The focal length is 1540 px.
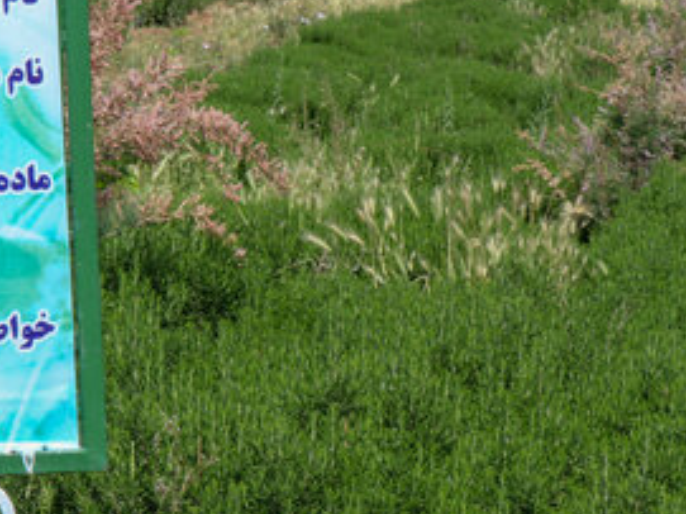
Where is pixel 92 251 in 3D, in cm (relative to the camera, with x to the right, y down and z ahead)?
(-42, -1, 260)

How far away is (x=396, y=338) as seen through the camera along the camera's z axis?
15.2ft

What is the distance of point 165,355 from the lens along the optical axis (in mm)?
4487

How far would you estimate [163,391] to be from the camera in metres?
4.08

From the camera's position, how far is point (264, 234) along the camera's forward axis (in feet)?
19.2

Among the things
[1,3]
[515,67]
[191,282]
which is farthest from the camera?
[515,67]

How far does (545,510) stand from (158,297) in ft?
6.14

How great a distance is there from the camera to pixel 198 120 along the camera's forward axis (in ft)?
14.1

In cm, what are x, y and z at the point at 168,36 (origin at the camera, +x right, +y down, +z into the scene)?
(-159, -200, 1395)

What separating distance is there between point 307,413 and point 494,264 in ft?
5.83

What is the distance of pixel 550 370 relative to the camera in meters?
4.44

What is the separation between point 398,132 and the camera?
830 cm

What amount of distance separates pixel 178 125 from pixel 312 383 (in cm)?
85

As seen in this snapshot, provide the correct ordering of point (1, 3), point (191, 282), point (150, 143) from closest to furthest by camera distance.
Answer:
point (1, 3) → point (150, 143) → point (191, 282)

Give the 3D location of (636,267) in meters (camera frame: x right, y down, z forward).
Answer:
(1.05, 0.04, 5.66)

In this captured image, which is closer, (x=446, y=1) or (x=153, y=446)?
(x=153, y=446)

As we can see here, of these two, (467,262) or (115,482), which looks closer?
(115,482)

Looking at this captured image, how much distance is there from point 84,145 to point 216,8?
43.5 feet

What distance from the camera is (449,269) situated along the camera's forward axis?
5.50 m

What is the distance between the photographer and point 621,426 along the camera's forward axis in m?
4.20

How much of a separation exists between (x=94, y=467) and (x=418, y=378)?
1766 millimetres

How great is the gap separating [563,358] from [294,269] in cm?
141

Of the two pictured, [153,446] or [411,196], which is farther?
[411,196]
